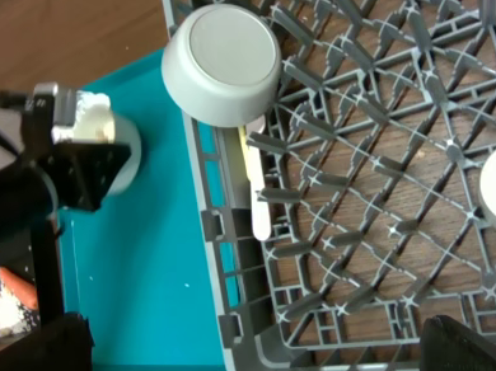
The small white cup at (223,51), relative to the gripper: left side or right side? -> left
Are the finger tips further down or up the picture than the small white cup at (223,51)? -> down
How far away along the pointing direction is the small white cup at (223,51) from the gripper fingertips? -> approx. 314 mm
